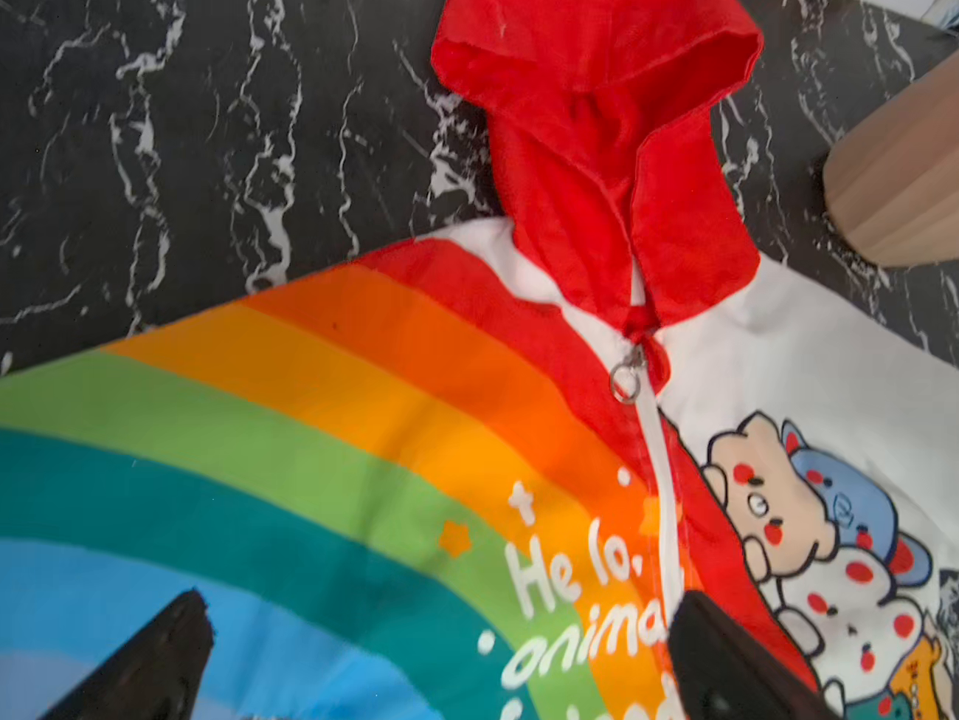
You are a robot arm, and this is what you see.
Suppose the image is a map with north at the top. Is the hood north of the zip near (630, 380)?
(A) yes (B) no
A
To move the beige ribbed pot near (949, 180) farther from the frame's centre, would a left or right pan of the camera help?
(A) right (B) left
B
